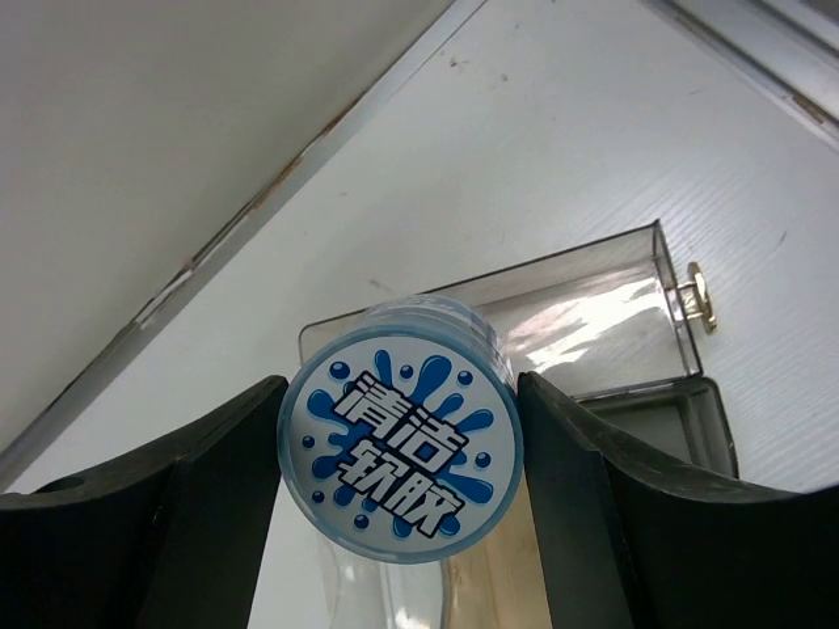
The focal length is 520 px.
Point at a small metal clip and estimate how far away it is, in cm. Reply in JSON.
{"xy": [695, 294], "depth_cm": 26.8}
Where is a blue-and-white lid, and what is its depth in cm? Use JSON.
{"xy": [400, 431], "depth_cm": 13.1}
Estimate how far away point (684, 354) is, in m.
0.30
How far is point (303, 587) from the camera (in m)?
0.38
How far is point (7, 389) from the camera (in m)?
0.49
